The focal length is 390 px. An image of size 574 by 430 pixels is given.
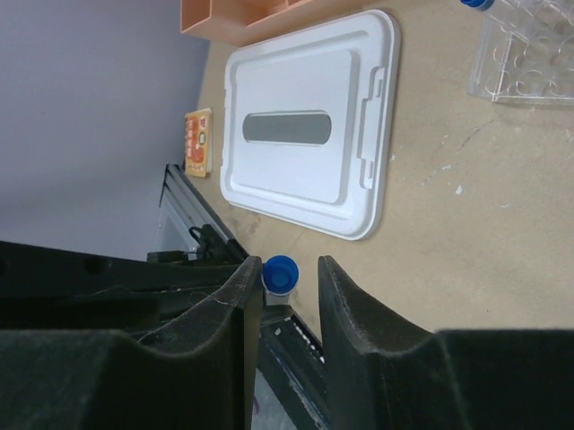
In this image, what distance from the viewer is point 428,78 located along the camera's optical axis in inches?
12.70

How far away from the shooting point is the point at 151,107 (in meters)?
0.683

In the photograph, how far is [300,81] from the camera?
1.410 ft

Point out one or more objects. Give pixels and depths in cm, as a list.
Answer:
- small packet (199, 141): 64.7 cm

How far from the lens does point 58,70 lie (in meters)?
0.581

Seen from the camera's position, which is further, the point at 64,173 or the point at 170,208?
the point at 170,208

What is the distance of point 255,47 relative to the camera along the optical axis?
1.630 ft

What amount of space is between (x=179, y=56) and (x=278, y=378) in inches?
21.00

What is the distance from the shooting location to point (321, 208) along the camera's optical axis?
1.362ft

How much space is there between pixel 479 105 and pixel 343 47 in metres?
0.151

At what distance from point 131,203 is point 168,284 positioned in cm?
65.5

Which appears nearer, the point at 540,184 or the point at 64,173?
the point at 540,184

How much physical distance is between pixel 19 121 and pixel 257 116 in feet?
1.235

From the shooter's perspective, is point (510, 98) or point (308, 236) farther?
point (308, 236)

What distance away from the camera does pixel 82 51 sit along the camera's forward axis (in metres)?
0.586

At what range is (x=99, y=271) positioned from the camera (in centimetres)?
15.4

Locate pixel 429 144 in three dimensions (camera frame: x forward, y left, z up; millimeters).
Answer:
(325, -119, 59)

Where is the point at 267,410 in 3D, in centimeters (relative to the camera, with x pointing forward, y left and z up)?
(52.3, 2.6, -26.6)
